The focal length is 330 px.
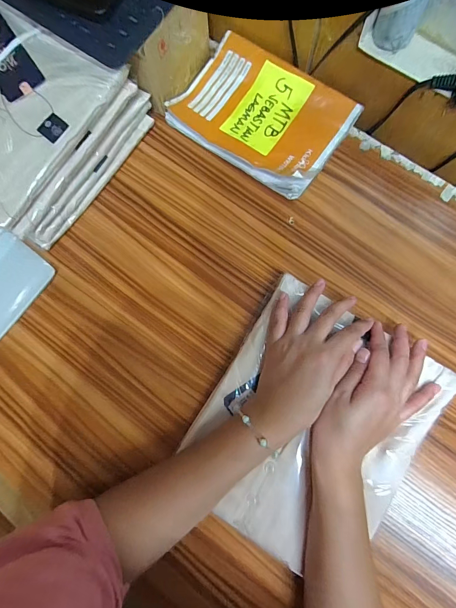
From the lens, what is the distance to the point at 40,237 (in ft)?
1.239

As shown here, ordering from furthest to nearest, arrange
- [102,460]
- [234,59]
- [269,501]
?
[234,59], [102,460], [269,501]

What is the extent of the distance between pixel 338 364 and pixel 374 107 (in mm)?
309

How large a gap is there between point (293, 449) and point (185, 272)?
0.229m

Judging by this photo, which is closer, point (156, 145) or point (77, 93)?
point (77, 93)

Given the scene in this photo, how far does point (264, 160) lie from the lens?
398 mm

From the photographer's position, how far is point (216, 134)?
0.412m

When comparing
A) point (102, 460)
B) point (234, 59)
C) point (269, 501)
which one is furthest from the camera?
point (234, 59)

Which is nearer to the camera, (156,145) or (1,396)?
(1,396)

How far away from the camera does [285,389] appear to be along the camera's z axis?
0.304 meters

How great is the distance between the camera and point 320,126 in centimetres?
40.0

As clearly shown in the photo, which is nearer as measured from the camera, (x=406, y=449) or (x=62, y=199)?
(x=406, y=449)

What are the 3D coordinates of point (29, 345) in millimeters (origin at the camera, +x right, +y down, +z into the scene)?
(-235, 49, 386)

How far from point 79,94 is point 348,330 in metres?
0.362

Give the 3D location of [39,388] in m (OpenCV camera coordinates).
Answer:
(-0.219, 0.098, 0.378)

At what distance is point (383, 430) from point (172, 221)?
0.323m

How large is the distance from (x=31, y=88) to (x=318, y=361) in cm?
39.7

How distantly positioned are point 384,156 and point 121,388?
423 millimetres

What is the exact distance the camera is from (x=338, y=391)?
0.305 metres

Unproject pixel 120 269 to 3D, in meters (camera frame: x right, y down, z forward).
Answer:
(-0.131, -0.042, 0.398)

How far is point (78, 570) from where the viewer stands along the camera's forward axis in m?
0.240

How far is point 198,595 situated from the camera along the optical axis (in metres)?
0.334

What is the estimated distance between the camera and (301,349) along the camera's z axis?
0.308 meters
